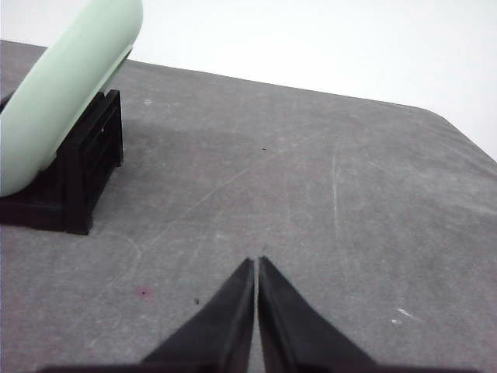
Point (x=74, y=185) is 46 millimeters above the table.
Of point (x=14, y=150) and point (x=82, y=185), point (x=14, y=150) is higher.
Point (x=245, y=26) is 95 millimeters above the table.
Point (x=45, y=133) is 99 millimeters above the table.
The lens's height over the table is 207 millimeters.
